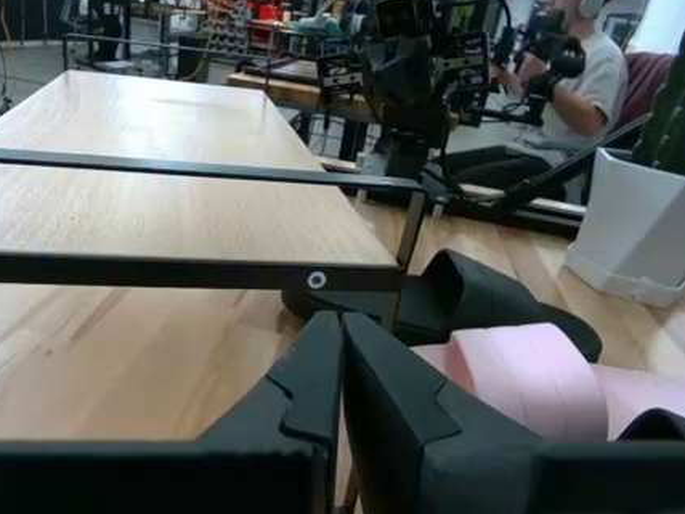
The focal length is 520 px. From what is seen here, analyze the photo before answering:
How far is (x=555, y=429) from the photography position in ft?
1.008

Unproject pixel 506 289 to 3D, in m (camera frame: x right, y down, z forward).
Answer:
(0.126, 0.025, 0.415)

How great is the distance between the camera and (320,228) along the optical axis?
0.688 ft

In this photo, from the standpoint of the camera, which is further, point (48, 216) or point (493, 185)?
point (493, 185)

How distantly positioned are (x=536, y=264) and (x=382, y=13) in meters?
0.345

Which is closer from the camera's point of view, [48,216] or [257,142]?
[48,216]

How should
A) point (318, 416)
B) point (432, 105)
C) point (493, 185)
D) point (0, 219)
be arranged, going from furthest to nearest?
point (493, 185) > point (432, 105) > point (0, 219) > point (318, 416)

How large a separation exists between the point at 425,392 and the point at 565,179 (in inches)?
29.37

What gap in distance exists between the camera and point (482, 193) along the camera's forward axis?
761mm

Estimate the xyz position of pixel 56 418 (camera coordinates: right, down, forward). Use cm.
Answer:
(-16.5, 9.4, 28.9)

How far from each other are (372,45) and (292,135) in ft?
0.997

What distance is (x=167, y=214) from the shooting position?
204 millimetres

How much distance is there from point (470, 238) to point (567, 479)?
2.181ft

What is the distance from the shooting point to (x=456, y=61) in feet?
1.822

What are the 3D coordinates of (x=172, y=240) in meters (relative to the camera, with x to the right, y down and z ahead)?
(-0.061, -0.006, 0.183)

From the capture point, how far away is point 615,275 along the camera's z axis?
0.588 meters

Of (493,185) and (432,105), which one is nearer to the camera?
(432,105)

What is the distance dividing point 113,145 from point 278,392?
26.0 centimetres

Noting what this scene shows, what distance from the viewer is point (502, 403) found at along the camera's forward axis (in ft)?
1.013

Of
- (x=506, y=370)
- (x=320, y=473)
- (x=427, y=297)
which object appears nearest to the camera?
(x=320, y=473)

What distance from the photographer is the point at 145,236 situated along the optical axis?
18.3cm

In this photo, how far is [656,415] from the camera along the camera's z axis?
0.989 feet

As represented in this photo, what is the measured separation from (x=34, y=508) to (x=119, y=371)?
1.082ft
